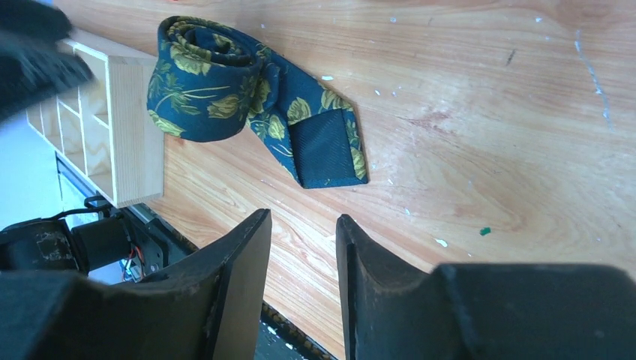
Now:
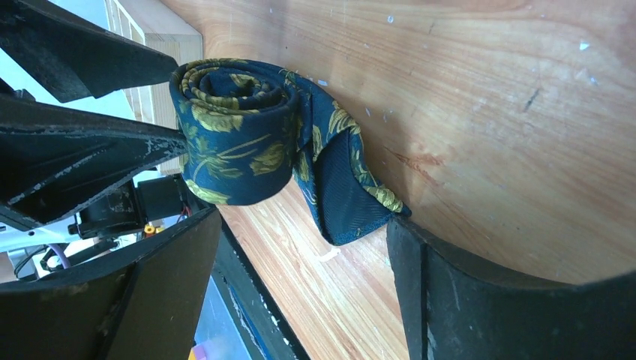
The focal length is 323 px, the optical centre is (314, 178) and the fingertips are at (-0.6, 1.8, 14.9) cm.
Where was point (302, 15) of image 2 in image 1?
[302, 26]
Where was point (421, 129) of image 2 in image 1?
[429, 95]
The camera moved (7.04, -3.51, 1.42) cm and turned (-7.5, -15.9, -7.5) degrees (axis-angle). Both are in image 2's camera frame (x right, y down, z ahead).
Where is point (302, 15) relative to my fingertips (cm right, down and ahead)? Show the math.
In image 1: (302, 26)
Lens distortion: small
Without the rotation = (302, 26) rotated by (7.5, 15.9, 7.5) degrees = (421, -31)
Parallax in x = 421 - 302 = 119 px
Pixels from centre = 421 - 314 = 107 px
Depth = (focal length * move right - pixels from centre * move ahead) / parallax = (323 * 7.04 - 107 * 1.42) / 119 = (2273.92 - 151.94) / 119 = 2121.98 / 119 = 17.8 cm
Right of the camera = (x - centre x) * depth / focal length = (302 - 314) * 17.8 / 323 = -0.7 cm
Down from the camera = (y - centre y) * depth / focal length = (15 - 178) * 17.8 / 323 = -9.0 cm
From the fingertips = (right, down, depth) - fingertips = (-0.7, -9.0, 17.8) - (-0.6, 1.8, 14.9) = (-0.1, -10.8, 2.9) cm
Between the fingers? no
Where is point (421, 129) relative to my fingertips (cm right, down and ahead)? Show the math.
In image 1: (429, 95)
Lens distortion: small
Without the rotation = (429, 95) rotated by (7.5, 15.9, 7.5) degrees = (569, 56)
Parallax in x = 569 - 421 = 148 px
Pixels from centre = 569 - 314 = 255 px
Depth = (focal length * move right - pixels from centre * move ahead) / parallax = (323 * 7.04 - 255 * 1.42) / 148 = (2273.92 - 362.1) / 148 = 1911.82 / 148 = 12.9 cm
Right of the camera = (x - centre x) * depth / focal length = (421 - 314) * 12.9 / 323 = 4.3 cm
Down from the camera = (y - centre y) * depth / focal length = (129 - 178) * 12.9 / 323 = -2.0 cm
From the fingertips = (right, down, depth) - fingertips = (4.3, -2.0, 12.9) - (-0.6, 1.8, 14.9) = (4.9, -3.8, -2.0) cm
Between the fingers? no
